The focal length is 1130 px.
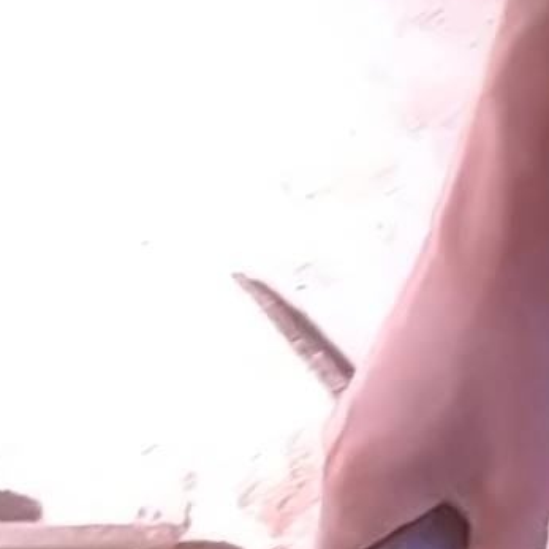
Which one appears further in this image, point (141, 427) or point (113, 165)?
point (113, 165)

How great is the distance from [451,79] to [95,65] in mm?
510

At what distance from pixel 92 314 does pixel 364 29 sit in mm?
629

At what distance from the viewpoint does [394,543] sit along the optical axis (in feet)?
1.163

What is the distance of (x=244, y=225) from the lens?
1.462 m

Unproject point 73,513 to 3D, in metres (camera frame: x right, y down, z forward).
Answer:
(-0.218, 0.258, 1.211)

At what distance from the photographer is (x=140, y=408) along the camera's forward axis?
1307mm

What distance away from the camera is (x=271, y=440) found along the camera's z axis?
126.1cm

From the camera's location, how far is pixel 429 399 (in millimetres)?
335

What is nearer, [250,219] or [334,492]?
[334,492]

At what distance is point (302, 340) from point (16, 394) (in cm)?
34.1

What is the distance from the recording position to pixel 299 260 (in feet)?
4.593

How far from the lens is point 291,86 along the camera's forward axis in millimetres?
1627

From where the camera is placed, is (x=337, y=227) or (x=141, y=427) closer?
(x=141, y=427)

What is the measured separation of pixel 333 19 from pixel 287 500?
80.8 cm

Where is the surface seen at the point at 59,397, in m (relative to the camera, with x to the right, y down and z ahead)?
(-0.252, 0.145, 1.325)

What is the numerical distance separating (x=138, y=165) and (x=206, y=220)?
15.0 centimetres

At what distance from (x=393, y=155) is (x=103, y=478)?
582 mm

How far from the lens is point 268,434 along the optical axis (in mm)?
1267

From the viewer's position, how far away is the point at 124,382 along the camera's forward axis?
133.6 centimetres

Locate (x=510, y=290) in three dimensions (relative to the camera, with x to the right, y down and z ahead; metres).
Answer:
(0.070, 0.005, 0.336)

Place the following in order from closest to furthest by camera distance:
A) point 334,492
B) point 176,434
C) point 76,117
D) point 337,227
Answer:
point 334,492 → point 176,434 → point 337,227 → point 76,117

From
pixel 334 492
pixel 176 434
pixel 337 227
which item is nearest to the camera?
pixel 334 492
